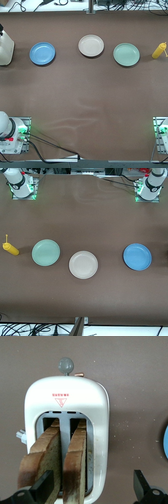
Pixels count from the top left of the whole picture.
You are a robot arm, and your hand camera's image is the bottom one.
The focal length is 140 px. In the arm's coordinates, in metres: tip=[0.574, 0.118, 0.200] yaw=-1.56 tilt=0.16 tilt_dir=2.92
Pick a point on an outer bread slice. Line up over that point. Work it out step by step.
Outer bread slice: at (42, 454)
Where the gripper would land: (97, 454)
Offset right in the image ≈ -0.060 m
Offset up in the image ≈ 0.025 m
Image right, in the arm's axes = (cos(yaw), sin(yaw)) = (cos(-1.56), sin(-1.56)) = (0.011, -1.000)
Image up, in the arm's axes = (-sin(yaw), cos(yaw)) = (1.000, 0.011)
Move = offset right × image right + offset up × image up = -0.060 × (0.011, -1.000) + 0.025 × (1.000, 0.011) = (0.024, 0.060) m
Goal = tip + move = (0.574, 0.118) + (0.024, 0.060) = (0.598, 0.178) m
Distance to move = √(0.024² + 0.060²) = 0.065 m
Lined up before moving (within 0.02 m)? 0.065 ≥ 0.02, so no
